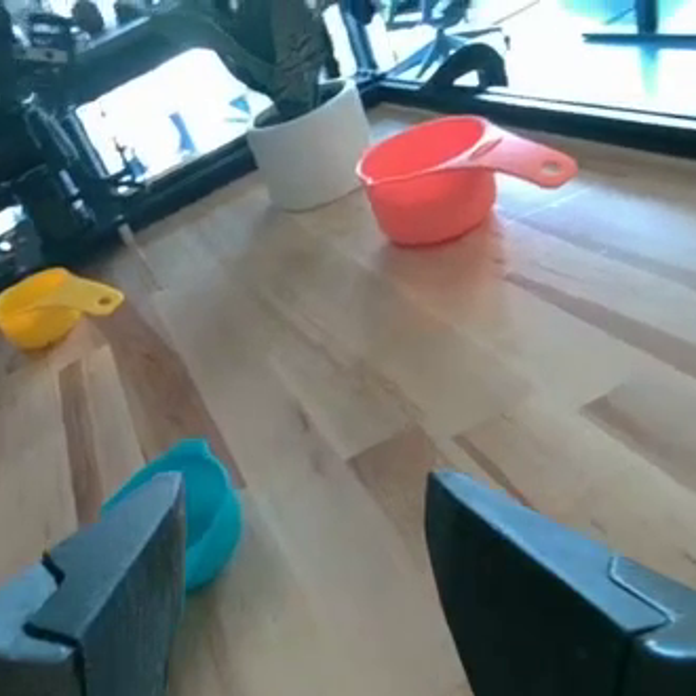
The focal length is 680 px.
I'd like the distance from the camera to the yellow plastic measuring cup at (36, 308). 54 cm
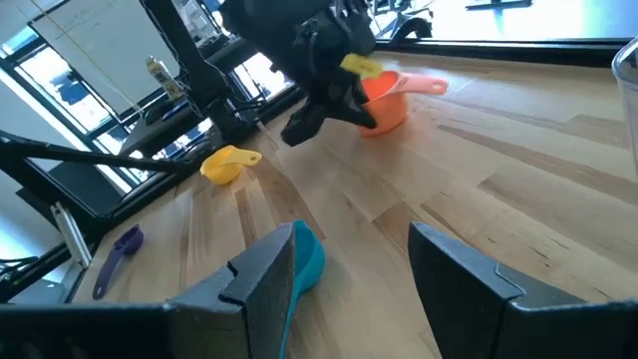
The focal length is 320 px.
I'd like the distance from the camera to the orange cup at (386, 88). 43 cm
